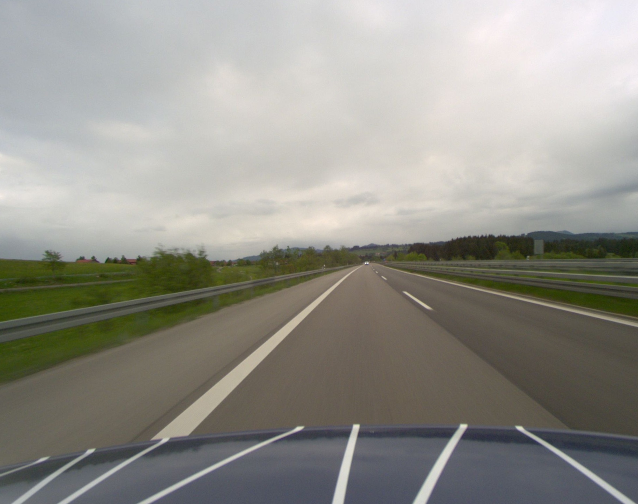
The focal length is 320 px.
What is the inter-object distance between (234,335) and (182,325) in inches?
99.6

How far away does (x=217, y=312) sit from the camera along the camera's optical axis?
11.7 meters

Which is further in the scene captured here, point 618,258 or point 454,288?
point 618,258

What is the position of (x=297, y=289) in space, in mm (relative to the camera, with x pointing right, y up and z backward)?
(-1260, -2426, -20545)

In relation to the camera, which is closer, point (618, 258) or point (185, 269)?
point (185, 269)

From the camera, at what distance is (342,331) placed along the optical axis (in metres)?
7.71

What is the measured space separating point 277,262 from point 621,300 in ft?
179

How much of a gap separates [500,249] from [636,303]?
6702 centimetres

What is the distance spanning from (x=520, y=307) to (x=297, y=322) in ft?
24.6

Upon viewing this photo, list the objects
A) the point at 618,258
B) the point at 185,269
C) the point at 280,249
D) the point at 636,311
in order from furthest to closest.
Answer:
1. the point at 280,249
2. the point at 618,258
3. the point at 185,269
4. the point at 636,311

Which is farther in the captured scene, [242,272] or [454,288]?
[242,272]

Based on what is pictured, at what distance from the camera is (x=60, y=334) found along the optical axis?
6102 millimetres

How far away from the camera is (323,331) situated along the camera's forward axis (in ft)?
25.5

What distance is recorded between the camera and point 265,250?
6308 cm

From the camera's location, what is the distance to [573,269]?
11747mm

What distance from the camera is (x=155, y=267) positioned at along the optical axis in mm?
25158

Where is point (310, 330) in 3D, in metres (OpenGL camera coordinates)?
(-0.19, -1.96, -7.95)

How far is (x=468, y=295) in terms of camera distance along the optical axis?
45.5ft

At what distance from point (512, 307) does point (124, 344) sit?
36.5 ft

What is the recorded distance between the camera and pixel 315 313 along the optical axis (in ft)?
34.7

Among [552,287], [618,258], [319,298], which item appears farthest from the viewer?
[618,258]

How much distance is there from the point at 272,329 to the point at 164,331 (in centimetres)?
282

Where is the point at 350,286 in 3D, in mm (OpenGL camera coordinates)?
(2227, -2355, -21474)
